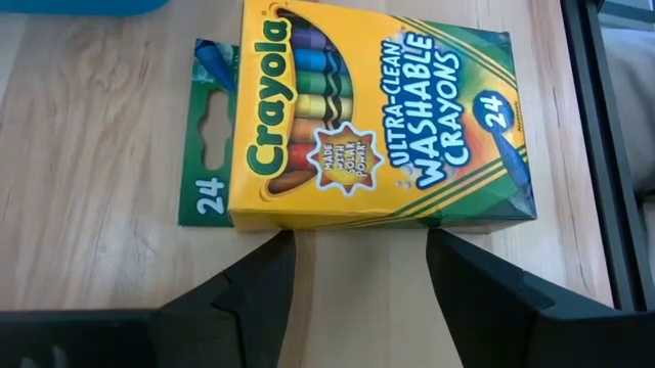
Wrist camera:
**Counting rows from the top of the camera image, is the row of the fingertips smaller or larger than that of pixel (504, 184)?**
larger

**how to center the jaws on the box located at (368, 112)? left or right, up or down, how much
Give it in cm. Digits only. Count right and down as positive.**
+0.2, -4.2

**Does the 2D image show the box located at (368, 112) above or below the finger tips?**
above

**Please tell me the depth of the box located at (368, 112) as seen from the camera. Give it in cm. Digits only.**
10.3

